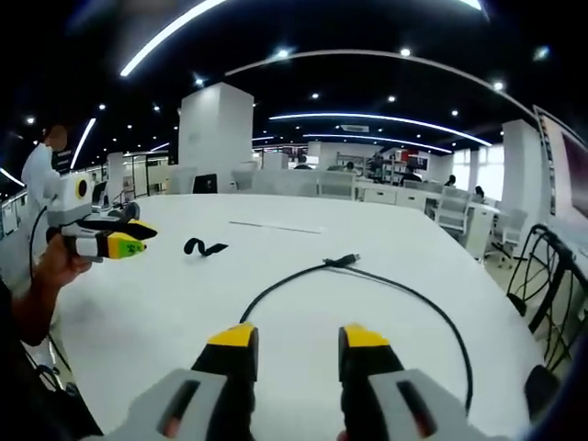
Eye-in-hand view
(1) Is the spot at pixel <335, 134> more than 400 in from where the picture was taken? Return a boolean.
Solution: false
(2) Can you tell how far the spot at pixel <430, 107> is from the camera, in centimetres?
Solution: ~286.2 cm
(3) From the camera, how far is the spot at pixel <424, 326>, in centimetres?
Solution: ~18.6 cm
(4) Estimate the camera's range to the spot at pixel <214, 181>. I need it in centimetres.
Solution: ~270.5 cm
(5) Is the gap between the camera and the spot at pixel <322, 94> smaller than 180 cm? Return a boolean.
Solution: false
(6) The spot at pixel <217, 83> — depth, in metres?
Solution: ~2.245 m
